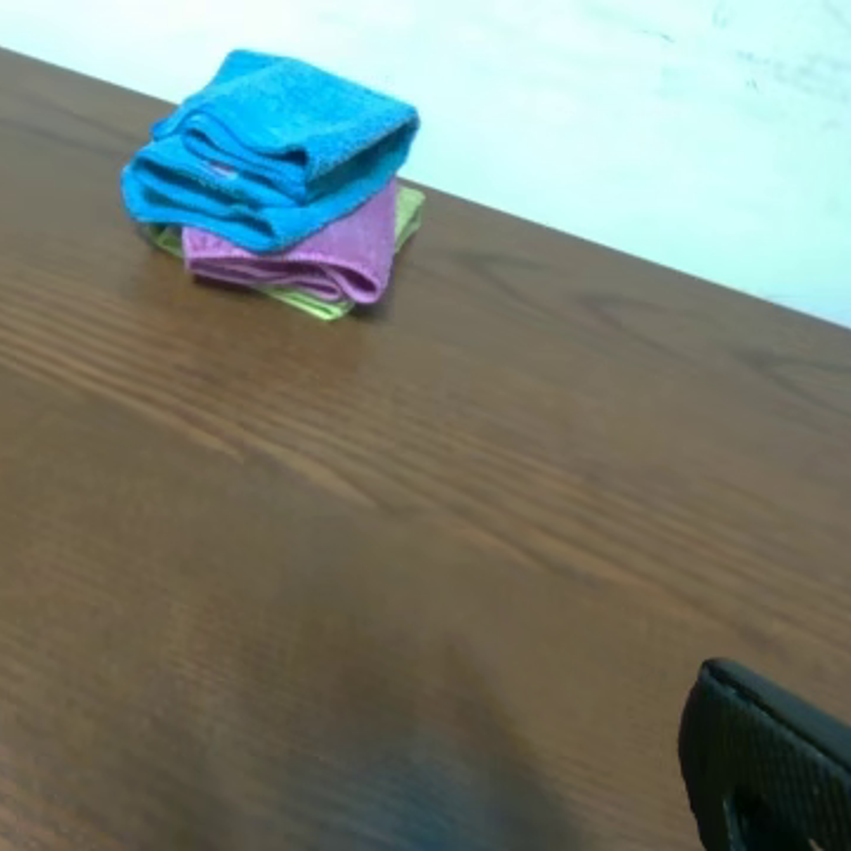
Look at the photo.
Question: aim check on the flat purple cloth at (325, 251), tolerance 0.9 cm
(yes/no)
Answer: No

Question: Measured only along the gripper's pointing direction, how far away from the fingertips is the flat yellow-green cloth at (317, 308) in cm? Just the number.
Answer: 34.7

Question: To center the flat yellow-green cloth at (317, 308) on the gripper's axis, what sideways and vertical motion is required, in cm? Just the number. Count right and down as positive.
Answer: -0.5, 5.8

